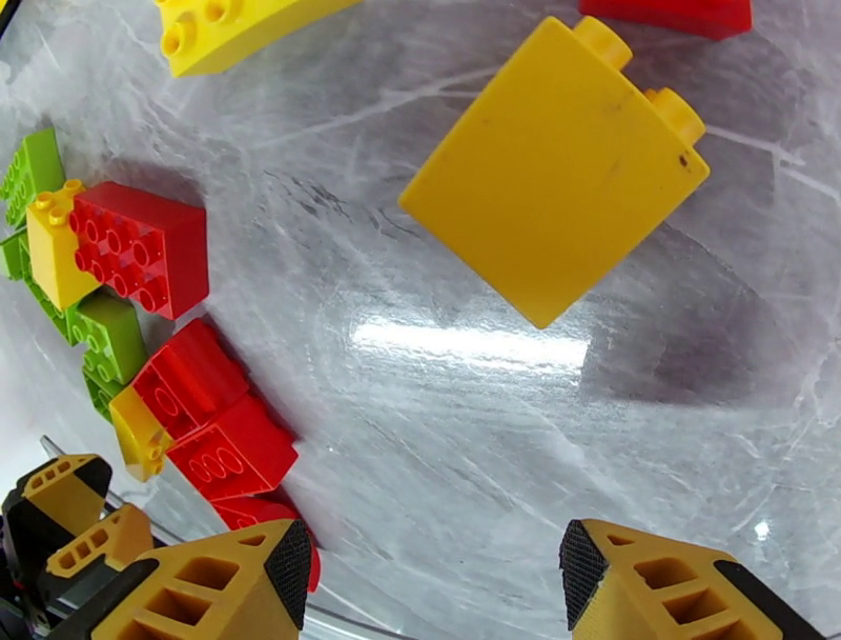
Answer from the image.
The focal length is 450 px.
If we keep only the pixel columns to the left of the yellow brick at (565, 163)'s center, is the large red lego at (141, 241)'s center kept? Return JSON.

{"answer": "yes"}

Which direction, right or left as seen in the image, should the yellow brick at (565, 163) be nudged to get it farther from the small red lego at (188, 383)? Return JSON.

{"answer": "right"}

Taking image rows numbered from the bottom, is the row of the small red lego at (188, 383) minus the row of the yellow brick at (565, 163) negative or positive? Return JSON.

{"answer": "negative"}

